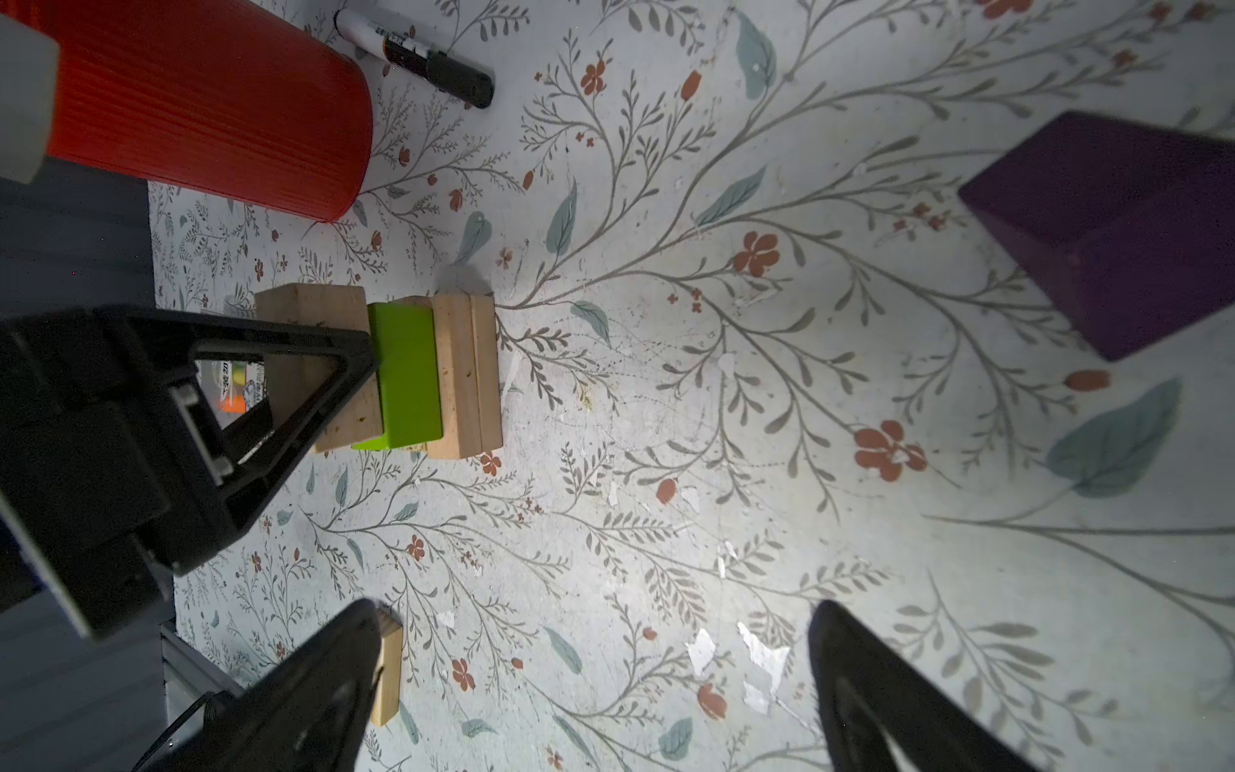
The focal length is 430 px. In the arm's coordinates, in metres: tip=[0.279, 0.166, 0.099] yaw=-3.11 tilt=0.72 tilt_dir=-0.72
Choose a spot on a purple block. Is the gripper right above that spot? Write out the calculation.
Purple block: pixel (1104, 202)
Spot straight below the gripper: (715, 512)
Offset right in the image ≈ 0.097 m
Offset up in the image ≈ 0.086 m
Image right, in the arm's axes = (cos(yaw), sin(yaw)) = (cos(-3.11), sin(-3.11)) = (-1.000, -0.032)
Image up, in the arm's axes = (-sin(yaw), cos(yaw)) = (0.032, -1.000)
Move = offset right × image right + offset up × image up = 0.097 × (-1.000, -0.032) + 0.086 × (0.032, -1.000) = (-0.094, -0.089) m
Target = tip + move = (0.279, 0.166) + (-0.094, -0.089) = (0.185, 0.077) m
Length of the move = √((-0.094)² + (-0.089)²) = 0.129 m
Lined up (within 0.02 m)? 0.129 ≥ 0.02, so no
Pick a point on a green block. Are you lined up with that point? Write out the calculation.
Green block: pixel (401, 325)
Spot straight below the gripper: (715, 512)
Offset right in the image ≈ -0.124 m
Offset up in the image ≈ 0.072 m
Image right, in the arm's axes = (cos(yaw), sin(yaw)) = (cos(-3.11), sin(-3.11)) = (-1.000, -0.032)
Image up, in the arm's axes = (-sin(yaw), cos(yaw)) = (0.032, -1.000)
Move = offset right × image right + offset up × image up = -0.124 × (-1.000, -0.032) + 0.072 × (0.032, -1.000) = (0.126, -0.068) m
Target = tip + move = (0.279, 0.166) + (0.126, -0.068) = (0.405, 0.098) m
Length of the move = √(0.126² + (-0.068)²) = 0.143 m
Lined up (within 0.02 m)? 0.143 ≥ 0.02, so no
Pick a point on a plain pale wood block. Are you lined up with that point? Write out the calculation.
Plain pale wood block: pixel (293, 303)
Spot straight below the gripper: (715, 512)
Offset right in the image ≈ -0.130 m
Offset up in the image ≈ 0.077 m
Image right, in the arm's axes = (cos(yaw), sin(yaw)) = (cos(-3.11), sin(-3.11)) = (-1.000, -0.032)
Image up, in the arm's axes = (-sin(yaw), cos(yaw)) = (0.032, -1.000)
Move = offset right × image right + offset up × image up = -0.130 × (-1.000, -0.032) + 0.077 × (0.032, -1.000) = (0.132, -0.073) m
Target = tip + move = (0.279, 0.166) + (0.132, -0.073) = (0.411, 0.093) m
Length of the move = √(0.132² + (-0.073)²) = 0.151 m
Lined up (within 0.02 m)? 0.151 ≥ 0.02, so no
